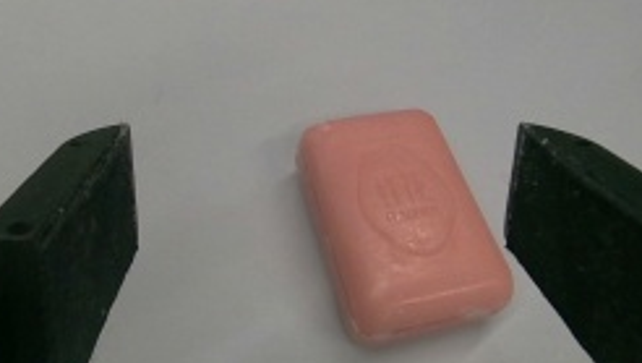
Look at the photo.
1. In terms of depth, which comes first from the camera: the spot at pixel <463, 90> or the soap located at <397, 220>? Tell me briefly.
The soap located at <397, 220>.
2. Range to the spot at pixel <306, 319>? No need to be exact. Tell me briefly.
The camera is 195 millimeters from the spot at pixel <306, 319>.
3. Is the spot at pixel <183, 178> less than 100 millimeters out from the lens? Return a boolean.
false
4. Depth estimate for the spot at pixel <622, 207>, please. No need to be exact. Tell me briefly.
Estimated at 78 millimeters.
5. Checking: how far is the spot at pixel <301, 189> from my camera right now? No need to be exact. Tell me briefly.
About 222 millimeters from the camera.
